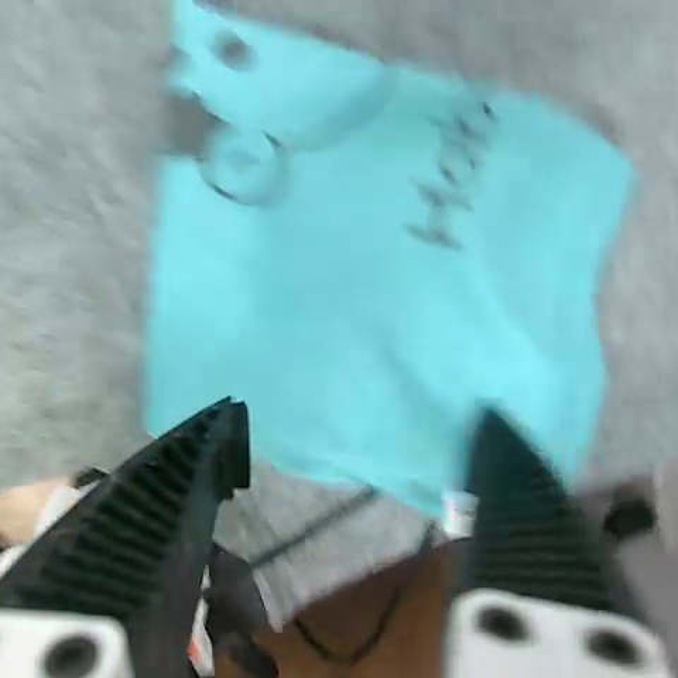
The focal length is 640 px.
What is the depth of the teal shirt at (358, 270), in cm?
24.6
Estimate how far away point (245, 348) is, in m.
0.240
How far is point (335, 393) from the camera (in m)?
0.248
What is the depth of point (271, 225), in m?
0.231
